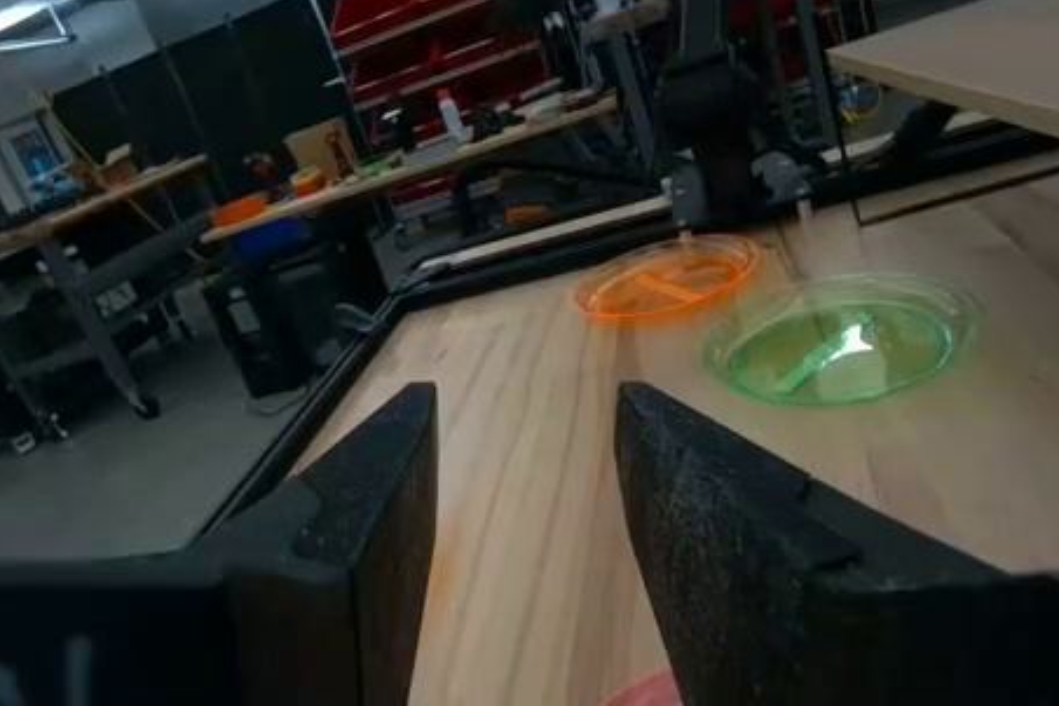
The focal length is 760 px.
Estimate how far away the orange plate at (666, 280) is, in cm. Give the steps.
Real size: about 15.8 cm
Opposite edges: (578, 302), (758, 257)
Size in pixels = sqrt((758 - 578)^2 + (302 - 257)^2) = 186 px
Distance from the camera = focal length * real size / size in pixels = 760 * 15.8 / 186 = 64.6 cm
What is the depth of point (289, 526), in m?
0.06
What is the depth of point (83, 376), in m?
3.86
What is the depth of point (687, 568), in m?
0.08
